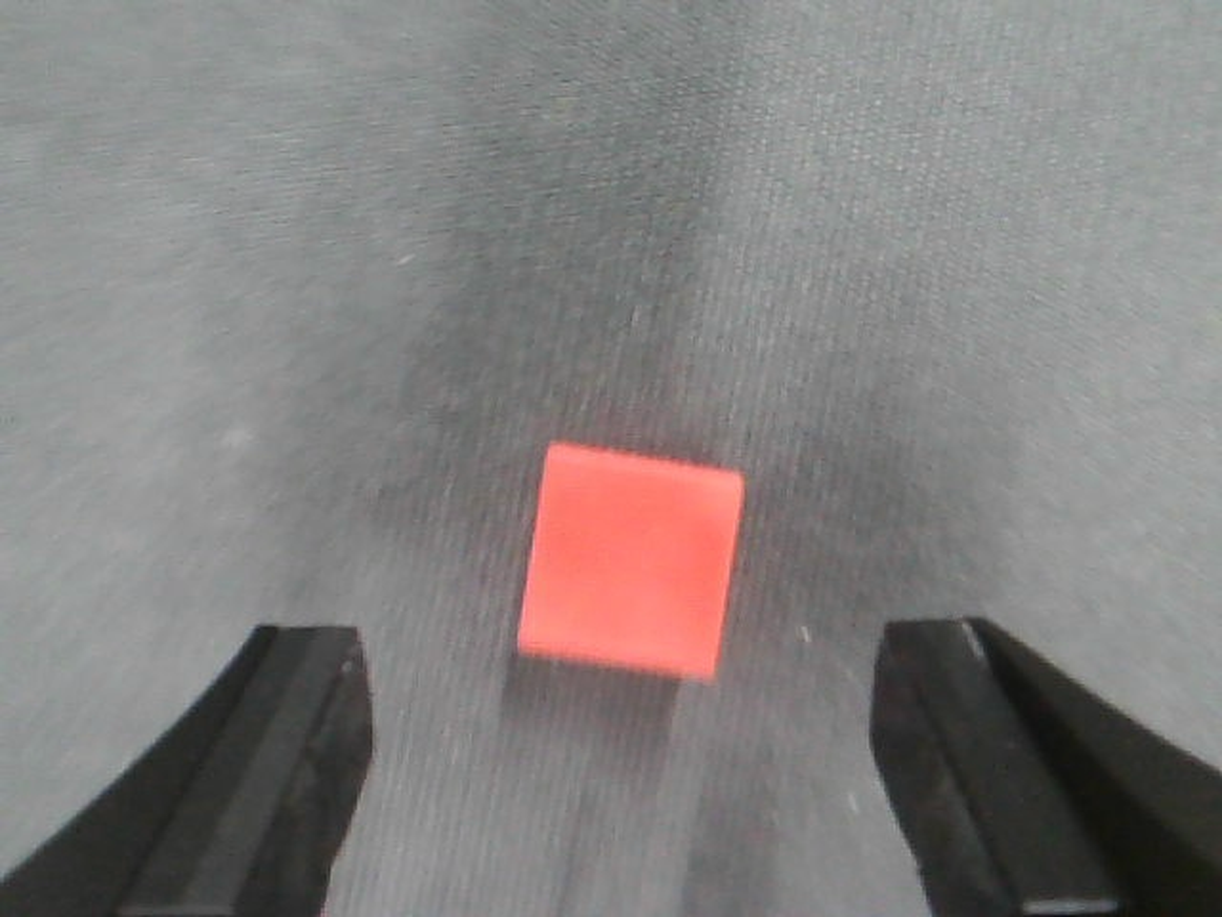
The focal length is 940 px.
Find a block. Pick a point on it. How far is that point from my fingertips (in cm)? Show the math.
Where the fingertips would meet: at (612, 662), depth ≈ 12.0 cm
Block: at (631, 558), depth ≈ 16.2 cm
Forward = object depth − fingertip depth = 16.2 − 12.0 = 4.2 cm
Right of the fingertips ≈ 0.3 cm
Down from the fingertips ≈ -0.7 cm
Total distance = √(forward² + right² + down²) = √(4.2² + 0.3² + (-0.7)²) = 4.3 cm
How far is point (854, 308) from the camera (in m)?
0.197
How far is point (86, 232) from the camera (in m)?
0.195
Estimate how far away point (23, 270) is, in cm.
19.5
